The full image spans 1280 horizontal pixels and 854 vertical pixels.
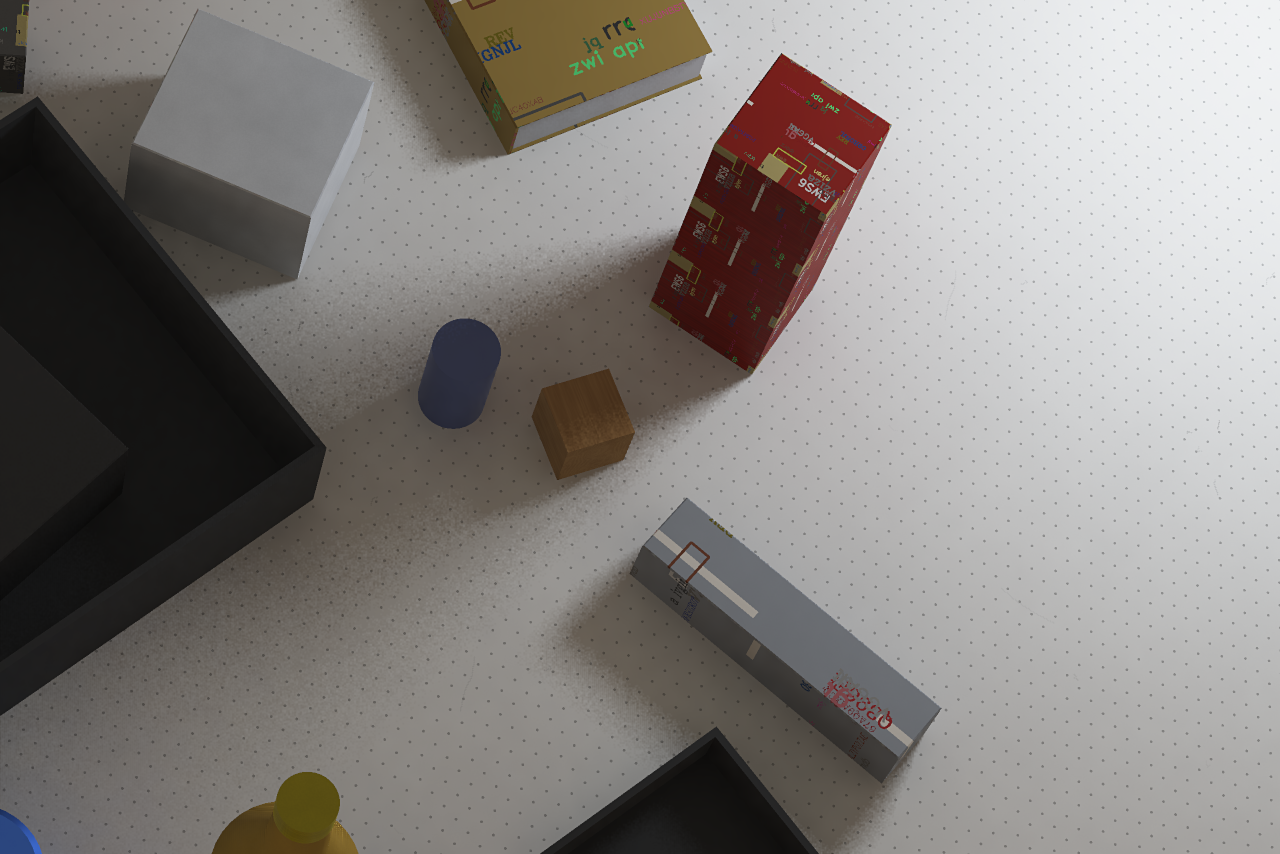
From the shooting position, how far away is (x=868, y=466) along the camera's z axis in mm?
2510

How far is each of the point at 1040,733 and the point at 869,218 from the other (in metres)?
0.327

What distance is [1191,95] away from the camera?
2641 millimetres

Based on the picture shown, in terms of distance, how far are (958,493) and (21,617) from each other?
21.19 inches

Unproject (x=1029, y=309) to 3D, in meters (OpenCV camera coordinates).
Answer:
(0.228, -0.069, 2.566)

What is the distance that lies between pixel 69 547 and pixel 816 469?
0.427m

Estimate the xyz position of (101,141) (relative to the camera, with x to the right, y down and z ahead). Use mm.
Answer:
(-308, -163, 2509)

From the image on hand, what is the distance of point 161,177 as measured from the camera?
8.021 feet

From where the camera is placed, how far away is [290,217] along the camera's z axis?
2.430 m

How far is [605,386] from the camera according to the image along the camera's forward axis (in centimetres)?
245.7

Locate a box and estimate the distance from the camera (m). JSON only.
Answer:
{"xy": [247, 143], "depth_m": 2.433}

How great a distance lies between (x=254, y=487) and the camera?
236.1cm

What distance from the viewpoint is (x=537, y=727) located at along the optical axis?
2415 mm

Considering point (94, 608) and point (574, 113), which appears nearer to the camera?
point (94, 608)

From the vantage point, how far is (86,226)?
8.127ft

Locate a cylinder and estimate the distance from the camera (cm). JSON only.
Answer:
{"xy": [459, 373], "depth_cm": 241.7}

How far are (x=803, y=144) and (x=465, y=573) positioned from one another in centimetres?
31.3
